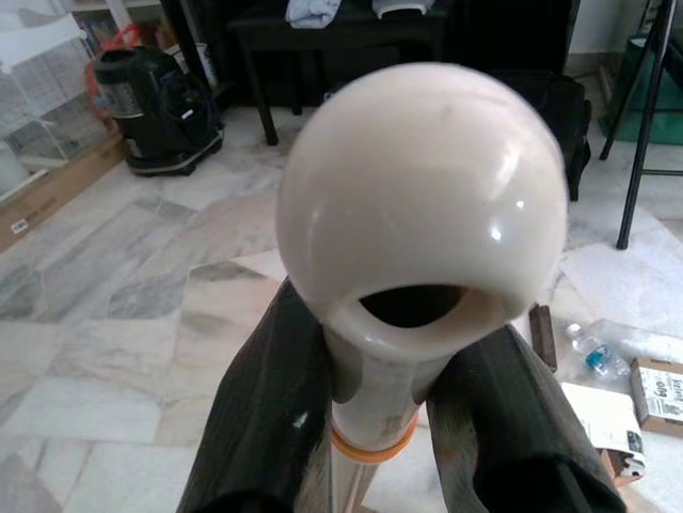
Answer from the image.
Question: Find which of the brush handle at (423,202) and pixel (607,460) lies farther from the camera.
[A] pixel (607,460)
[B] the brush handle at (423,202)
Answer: [A] pixel (607,460)

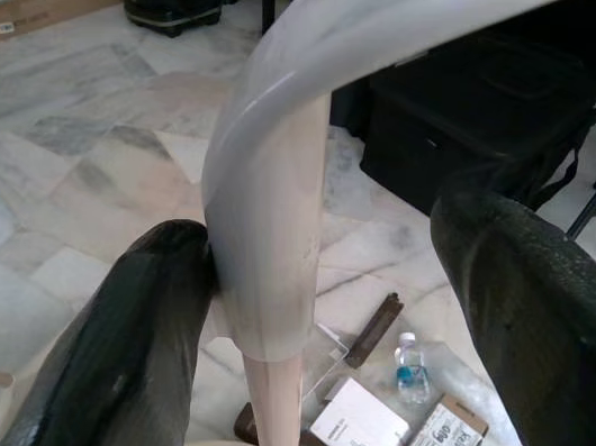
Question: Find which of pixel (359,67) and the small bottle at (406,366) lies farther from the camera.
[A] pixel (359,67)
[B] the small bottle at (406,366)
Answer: [B] the small bottle at (406,366)

